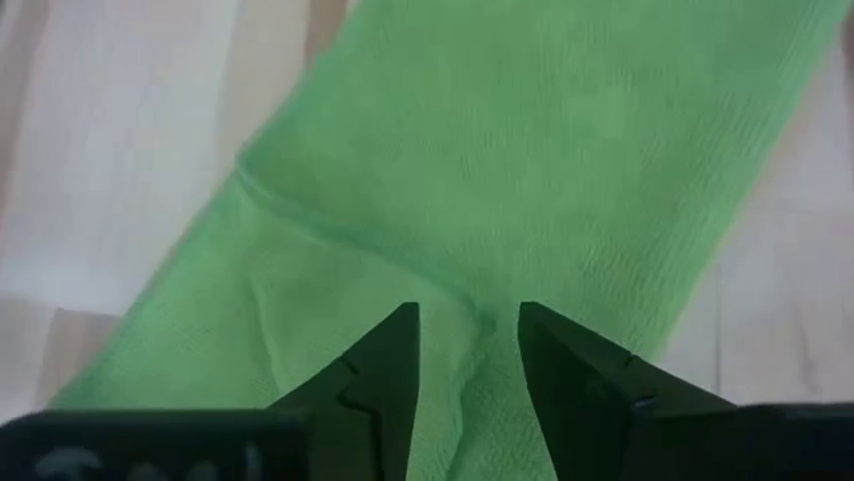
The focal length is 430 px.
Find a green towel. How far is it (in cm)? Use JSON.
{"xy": [509, 152], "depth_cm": 15.0}
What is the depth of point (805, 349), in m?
0.133
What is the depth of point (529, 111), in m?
0.152
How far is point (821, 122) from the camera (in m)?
0.146
